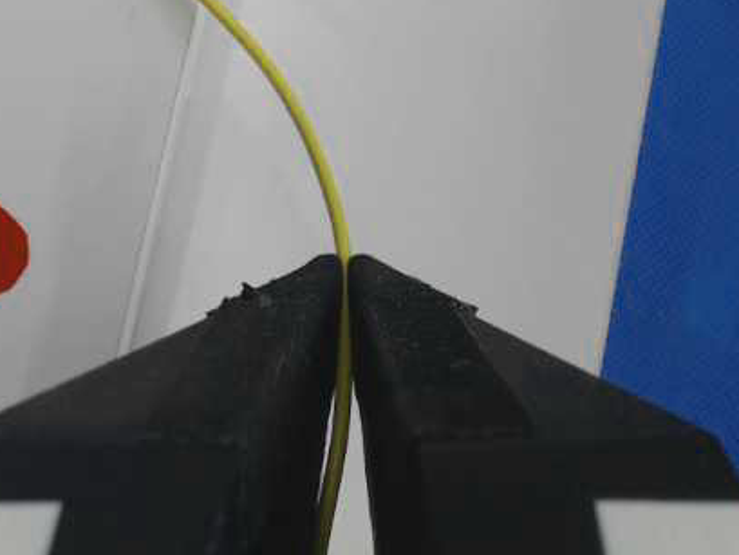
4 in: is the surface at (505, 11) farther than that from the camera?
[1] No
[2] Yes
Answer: 2
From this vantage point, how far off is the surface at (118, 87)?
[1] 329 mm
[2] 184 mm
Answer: 2
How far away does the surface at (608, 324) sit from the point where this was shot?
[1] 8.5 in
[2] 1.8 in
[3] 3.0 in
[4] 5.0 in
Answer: 1
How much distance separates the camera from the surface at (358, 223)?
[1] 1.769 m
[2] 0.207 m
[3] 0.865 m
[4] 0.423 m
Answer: 2
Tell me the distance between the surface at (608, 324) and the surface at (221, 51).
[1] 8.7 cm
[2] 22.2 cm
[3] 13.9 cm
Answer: 1
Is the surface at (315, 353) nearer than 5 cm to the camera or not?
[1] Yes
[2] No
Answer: 2
